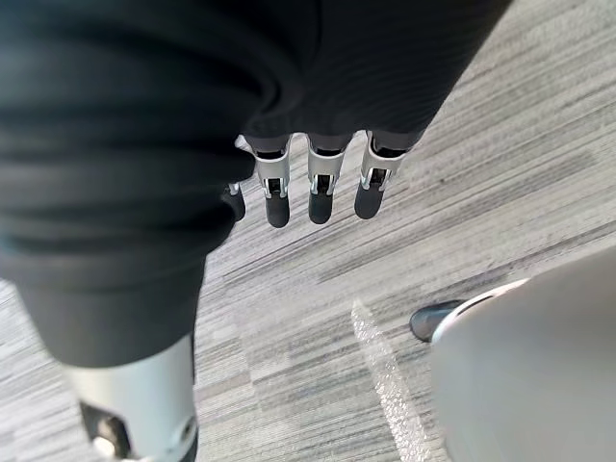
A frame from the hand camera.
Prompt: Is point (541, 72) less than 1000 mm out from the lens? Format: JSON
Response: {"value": true}

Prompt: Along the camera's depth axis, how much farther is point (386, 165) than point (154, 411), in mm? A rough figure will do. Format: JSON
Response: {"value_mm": 83}

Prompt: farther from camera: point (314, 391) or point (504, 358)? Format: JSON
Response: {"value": "point (314, 391)"}

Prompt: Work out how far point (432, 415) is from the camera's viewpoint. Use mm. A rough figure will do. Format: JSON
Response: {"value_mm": 521}

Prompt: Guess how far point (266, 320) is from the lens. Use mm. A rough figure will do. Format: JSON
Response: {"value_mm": 634}

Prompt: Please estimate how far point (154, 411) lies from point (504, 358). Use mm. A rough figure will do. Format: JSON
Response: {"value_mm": 121}

